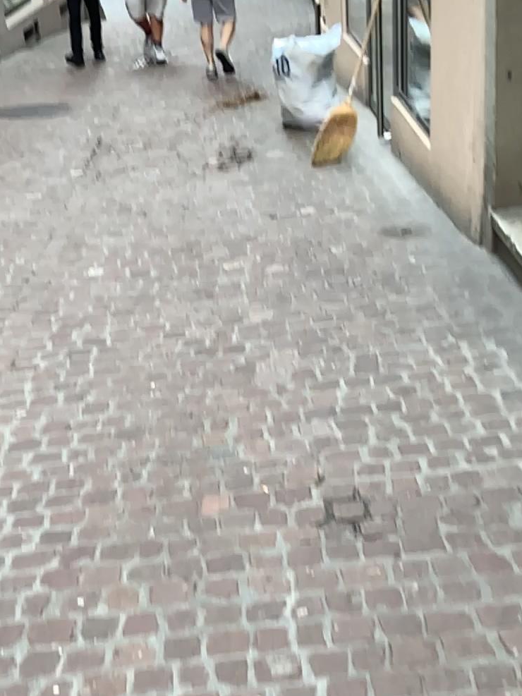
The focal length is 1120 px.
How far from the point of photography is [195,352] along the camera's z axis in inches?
160

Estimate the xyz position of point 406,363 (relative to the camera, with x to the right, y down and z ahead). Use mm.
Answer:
(496, 52, 3833)

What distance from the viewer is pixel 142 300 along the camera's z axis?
4.67 meters

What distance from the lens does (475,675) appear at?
2.29 metres

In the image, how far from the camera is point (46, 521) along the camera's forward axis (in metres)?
3.05

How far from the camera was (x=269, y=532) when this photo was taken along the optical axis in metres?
2.90

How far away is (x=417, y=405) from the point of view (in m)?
3.52

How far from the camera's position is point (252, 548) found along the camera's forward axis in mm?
2835

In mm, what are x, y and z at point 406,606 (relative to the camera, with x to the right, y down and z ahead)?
(331, 588, 2540)

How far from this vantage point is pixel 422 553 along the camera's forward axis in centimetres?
274

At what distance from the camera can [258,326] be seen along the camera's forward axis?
4271 mm
